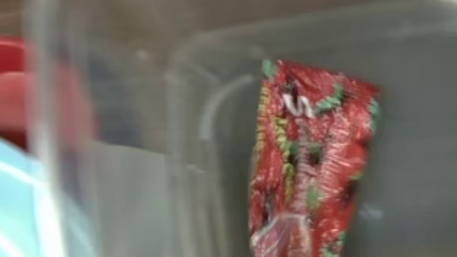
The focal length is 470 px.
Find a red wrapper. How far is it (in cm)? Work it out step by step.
Location: (318, 106)
Opposite edges: (250, 212), (348, 223)
Size in the image = √((348 - 250)² + (223 - 212)²) = 99 px
Real size ≈ 4.3 cm
Depth = focal length · real size / size in the image = 470 · 4.3 / 99 = 20.4 cm
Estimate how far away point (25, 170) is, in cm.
21.9
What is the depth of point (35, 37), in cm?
13.1
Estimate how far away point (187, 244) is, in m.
0.225
